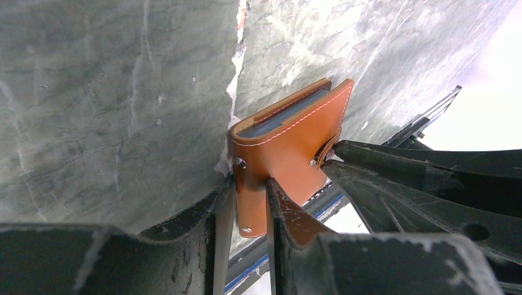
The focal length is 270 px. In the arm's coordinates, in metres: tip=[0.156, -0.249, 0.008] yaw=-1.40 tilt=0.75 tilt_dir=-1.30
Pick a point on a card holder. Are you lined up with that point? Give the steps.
Card holder: at (285, 137)
Spot straight below the gripper: (249, 180)
Offset right in the picture ≈ 0.017 m
Offset up in the picture ≈ 0.029 m
Picture right, in the arm's axes = (cos(yaw), sin(yaw)) = (cos(-1.40), sin(-1.40)) = (0.170, -0.985)
Picture up, in the arm's axes = (-sin(yaw), cos(yaw)) = (0.985, 0.170)
Move = offset right * picture right + offset up * picture up = 0.017 * (0.170, -0.985) + 0.029 * (0.985, 0.170) = (0.031, -0.012) m
Target = tip + move = (0.156, -0.249) + (0.031, -0.012) = (0.187, -0.261) m
Length of the move = sqrt(0.031^2 + (-0.012)^2) = 0.033 m
Lined up (within 0.02 m)? 0.033 >= 0.02, so no
